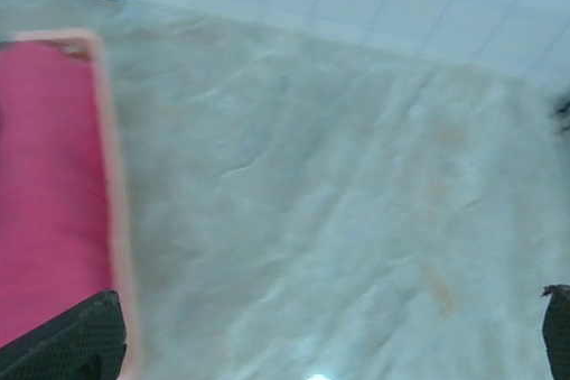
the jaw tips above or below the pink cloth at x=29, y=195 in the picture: Below
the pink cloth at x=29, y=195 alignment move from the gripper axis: Left by 19.5 centimetres; down by 7.7 centimetres
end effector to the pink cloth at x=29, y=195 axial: 17.2 centimetres
